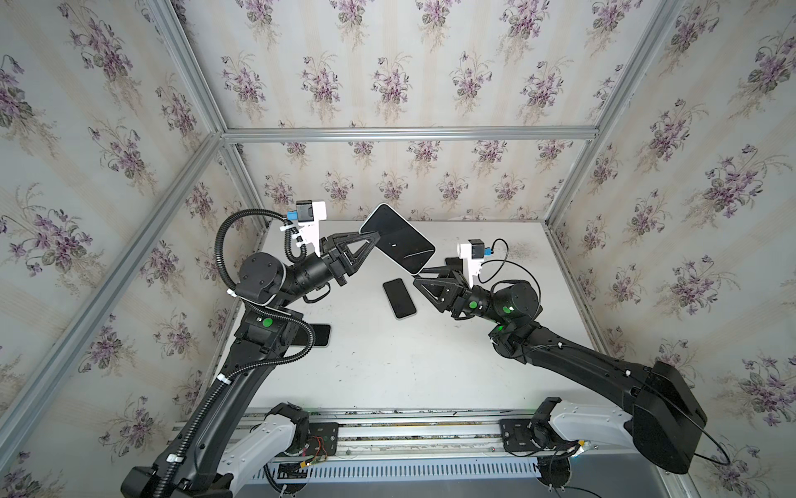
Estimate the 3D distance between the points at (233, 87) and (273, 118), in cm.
13.3
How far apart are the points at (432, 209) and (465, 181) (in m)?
0.174
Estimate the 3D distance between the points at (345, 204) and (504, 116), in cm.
65.7
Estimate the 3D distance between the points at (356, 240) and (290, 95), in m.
0.686
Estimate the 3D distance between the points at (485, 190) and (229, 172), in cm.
93.7
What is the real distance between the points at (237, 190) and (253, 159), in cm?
12.8
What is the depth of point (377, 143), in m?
1.065
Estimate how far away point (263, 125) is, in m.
1.012
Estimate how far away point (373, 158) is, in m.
1.102
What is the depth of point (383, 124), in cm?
101.3
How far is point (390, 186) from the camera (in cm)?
118.4
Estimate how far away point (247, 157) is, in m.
1.107
